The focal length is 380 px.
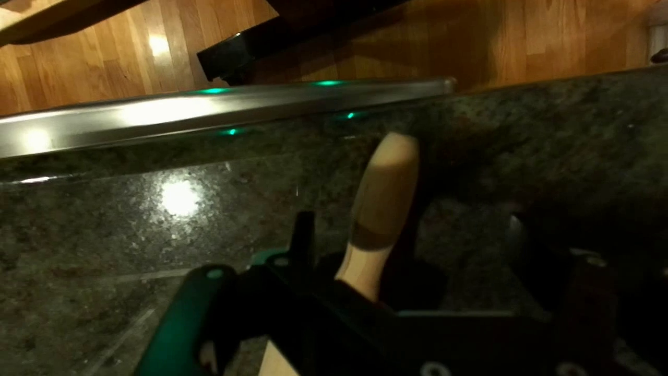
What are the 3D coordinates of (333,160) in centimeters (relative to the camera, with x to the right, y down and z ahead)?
(-0.2, -1.5, 19.7)

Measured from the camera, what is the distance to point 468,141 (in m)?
0.190

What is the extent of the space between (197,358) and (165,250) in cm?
14.9

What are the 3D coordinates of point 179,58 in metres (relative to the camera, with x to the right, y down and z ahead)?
(-0.455, -0.380, 1.108)

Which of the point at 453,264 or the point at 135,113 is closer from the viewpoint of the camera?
the point at 453,264

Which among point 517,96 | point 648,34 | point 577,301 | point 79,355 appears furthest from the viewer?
point 648,34

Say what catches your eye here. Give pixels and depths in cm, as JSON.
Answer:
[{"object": "counter", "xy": [115, 245], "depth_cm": 21.5}, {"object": "rolling pin", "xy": [387, 193], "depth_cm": 16.8}]

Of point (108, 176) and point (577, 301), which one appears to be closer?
point (577, 301)

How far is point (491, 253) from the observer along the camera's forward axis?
202 mm

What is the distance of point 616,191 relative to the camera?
0.191 metres

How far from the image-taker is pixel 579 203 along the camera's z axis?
19.4cm

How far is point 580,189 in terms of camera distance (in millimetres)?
192

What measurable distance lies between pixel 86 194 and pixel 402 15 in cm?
101.6

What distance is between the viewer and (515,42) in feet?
3.443

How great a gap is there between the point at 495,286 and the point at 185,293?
16.6 cm

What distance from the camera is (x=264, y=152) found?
19.9 cm

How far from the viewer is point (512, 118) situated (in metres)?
0.187

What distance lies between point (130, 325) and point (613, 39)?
1.282m
